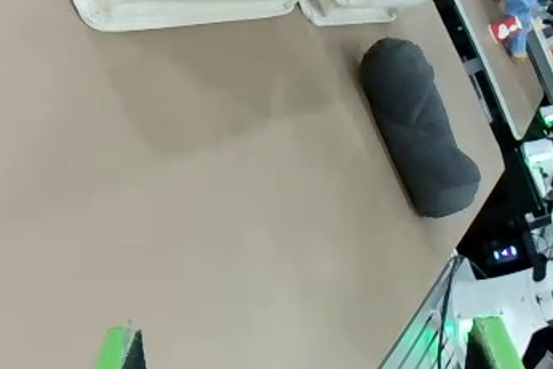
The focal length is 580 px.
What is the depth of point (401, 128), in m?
0.630
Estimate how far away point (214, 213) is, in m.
0.386
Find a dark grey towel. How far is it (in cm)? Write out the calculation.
Pixel: (438, 174)
Endpoints: (379, 40), (455, 211)
Apparent size = sqrt((455 - 379)**2 + (211 - 40)**2) = 187 px
Physical size ~ 21.0 cm
Distance from the camera = focal length * physical size / apparent size = 580 * 21.0 / 187 = 65.1 cm
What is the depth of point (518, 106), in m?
2.121
